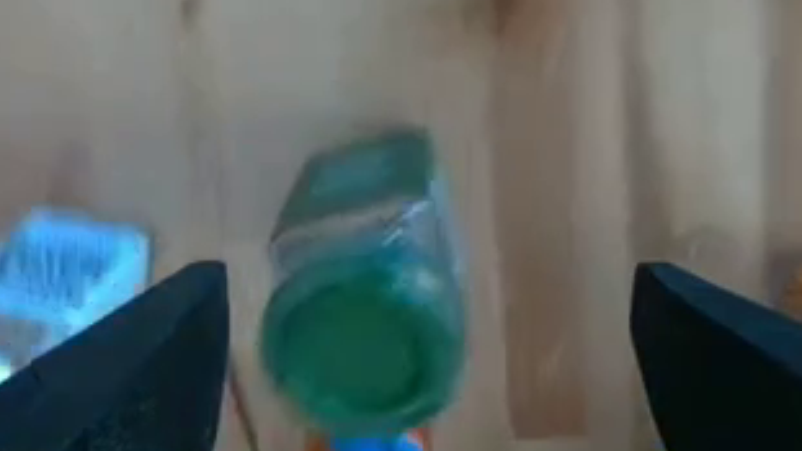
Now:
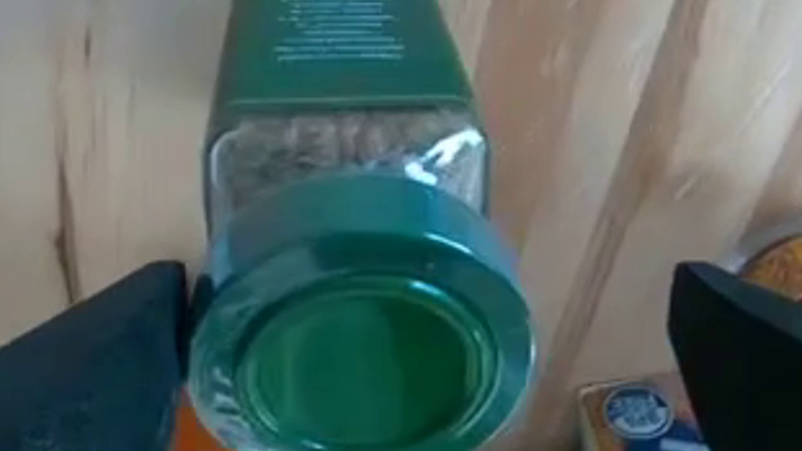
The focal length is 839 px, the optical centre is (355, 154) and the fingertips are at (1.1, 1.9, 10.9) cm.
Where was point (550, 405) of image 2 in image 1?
out of view
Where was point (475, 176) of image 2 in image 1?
[424, 231]
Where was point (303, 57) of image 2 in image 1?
[327, 190]
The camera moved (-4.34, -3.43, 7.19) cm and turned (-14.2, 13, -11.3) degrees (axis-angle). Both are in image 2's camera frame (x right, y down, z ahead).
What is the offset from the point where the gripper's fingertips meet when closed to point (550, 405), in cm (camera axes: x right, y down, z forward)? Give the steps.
In image 1: out of view, so can't triangulate
Estimated depth ~ 26.6 cm
Right of the camera = (x - centre x) * depth / focal length = (550 - 355) * 26.6 / 839 = 6.2 cm
Down from the camera = (y - centre y) * depth / focal length = (405 - 154) * 26.6 / 839 = 8.0 cm
Offset = (right, down, depth) - fingertips = (6.2, 8.0, 26.6) - (1.1, 1.9, 10.9) = (5.1, 6.1, 15.7) cm
Between the fingers? no
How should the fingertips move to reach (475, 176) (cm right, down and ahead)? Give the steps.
In image 1: (424, 231)
Lens distortion: small
With the camera's turn undone = (424, 231) rotated by (14.2, -13, 11.3) degrees = (237, 15)
Disparity in x = 237 - 475 = -238 px
Pixels from centre = 237 - 355 = -118 px
Depth = (focal length * move right - pixels from centre * move ahead) / disparity = (839 * (-4.34) - (-118) * 7.19) / (-238) = (-3641.26 - (-848.42)) / (-238) = -2792.84 / (-238) = 11.7 cm
Right of the camera = (x - centre x) * depth / focal length = (475 - 355) * 11.7 / 839 = 1.7 cm
Down from the camera = (y - centre y) * depth / focal length = (176 - 154) * 11.7 / 839 = 0.3 cm
Offset = (right, down, depth) - fingertips = (1.7, 0.3, 11.7) - (1.1, 1.9, 10.9) = (0.6, -1.6, 0.8) cm
Between the fingers? maybe
